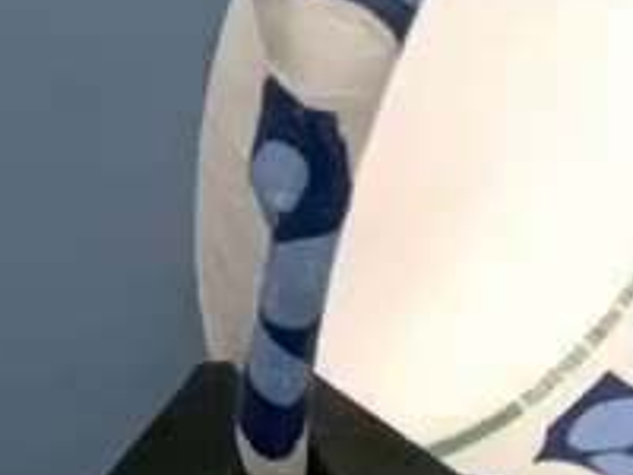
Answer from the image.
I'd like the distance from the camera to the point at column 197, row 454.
Estimated at 8.2 centimeters.
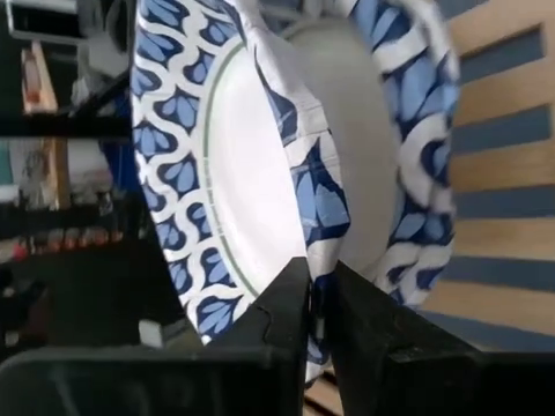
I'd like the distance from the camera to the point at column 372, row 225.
Estimated at 11.1 centimeters.
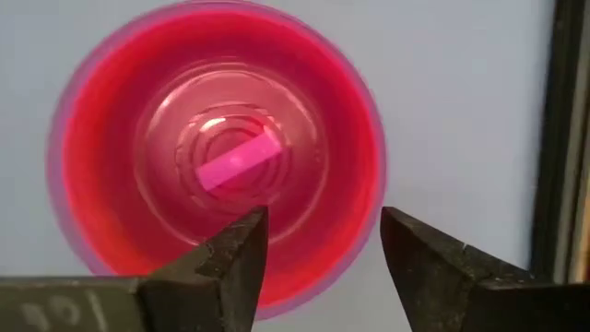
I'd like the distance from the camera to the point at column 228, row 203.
Estimated at 15.3 centimeters.
